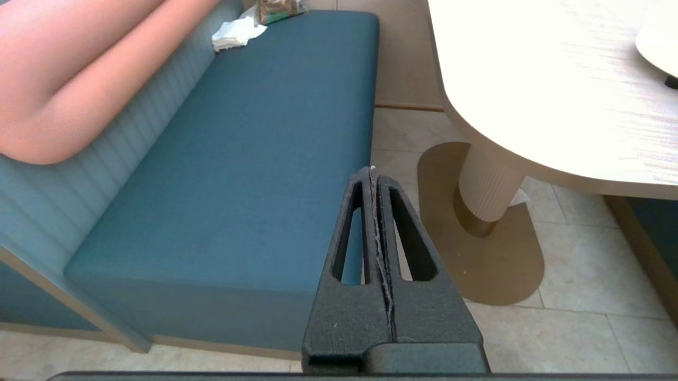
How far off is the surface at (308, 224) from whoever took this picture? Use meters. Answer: 0.577 meters.
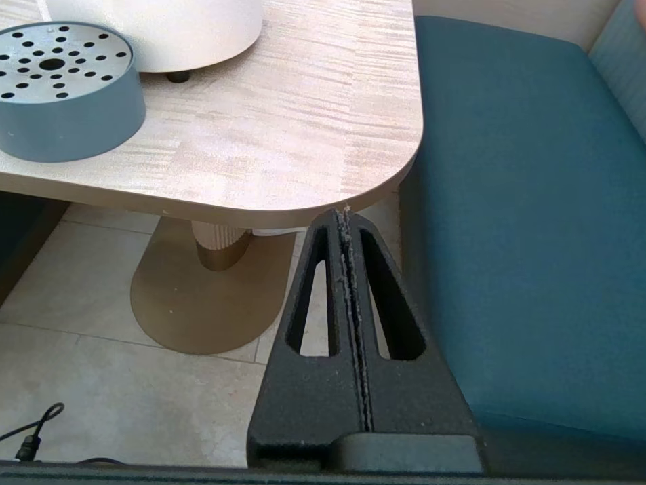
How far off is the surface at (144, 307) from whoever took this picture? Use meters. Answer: 1.015 meters.
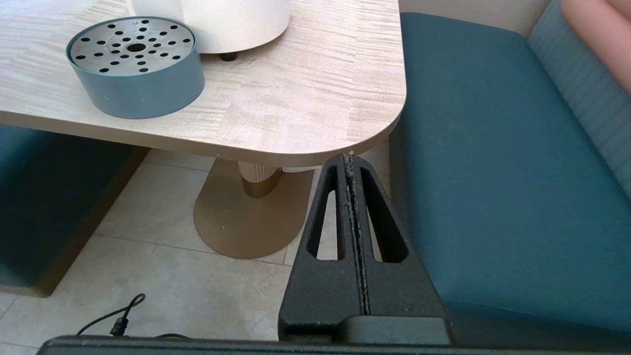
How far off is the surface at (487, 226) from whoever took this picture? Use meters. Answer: 0.583 meters.
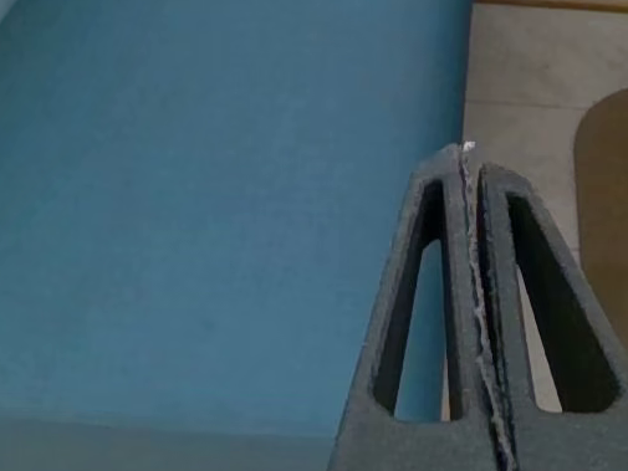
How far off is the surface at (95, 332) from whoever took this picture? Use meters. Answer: 0.564 meters.
